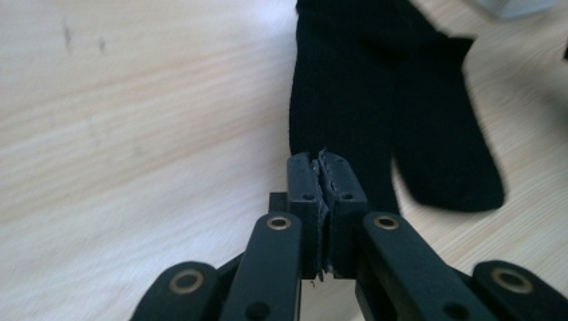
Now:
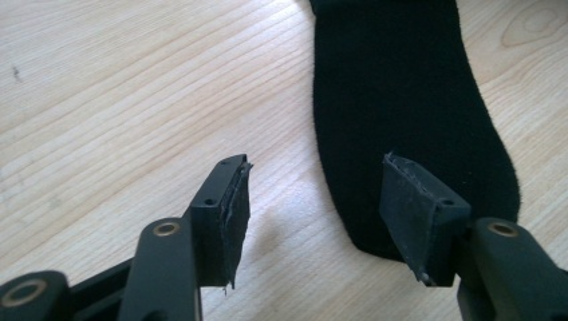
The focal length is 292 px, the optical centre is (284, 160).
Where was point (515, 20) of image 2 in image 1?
[481, 90]
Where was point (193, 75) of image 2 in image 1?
[254, 77]
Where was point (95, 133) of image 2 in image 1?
[173, 104]
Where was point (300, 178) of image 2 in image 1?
hidden
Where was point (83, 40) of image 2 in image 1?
[162, 30]
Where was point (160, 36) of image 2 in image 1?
[227, 42]
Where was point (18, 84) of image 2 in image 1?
[103, 55]
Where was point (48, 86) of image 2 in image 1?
[132, 59]
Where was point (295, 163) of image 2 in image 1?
hidden
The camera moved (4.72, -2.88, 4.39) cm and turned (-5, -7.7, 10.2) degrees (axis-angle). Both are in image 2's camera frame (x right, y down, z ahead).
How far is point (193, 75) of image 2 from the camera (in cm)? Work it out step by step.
Same point in image 1: (254, 77)
Lens distortion: small
With the camera's turn undone = (254, 77) rotated by (5, 7.7, -10.2) degrees = (276, 53)
Disparity in x = 276 - 193 = 83 px
Pixels from centre = 276 - 284 = -8 px
Depth = (focal length · move right - pixels from centre · move ahead) / disparity = (292 · 4.72 - (-8) · 4.39) / 83 = (1378.24 - (-35.12)) / 83 = 1413.36 / 83 = 17.0 cm
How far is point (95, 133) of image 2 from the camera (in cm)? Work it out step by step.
Same point in image 1: (173, 104)
Lens distortion: small
With the camera's turn undone = (173, 104) rotated by (5, 7.7, -10.2) degrees = (204, 97)
Disparity in x = 204 - 95 = 109 px
Pixels from centre = 204 - 284 = -80 px
Depth = (focal length · move right - pixels from centre · move ahead) / disparity = (292 · 4.72 - (-80) · 4.39) / 109 = (1378.24 - (-351.2)) / 109 = 1729.44 / 109 = 15.9 cm
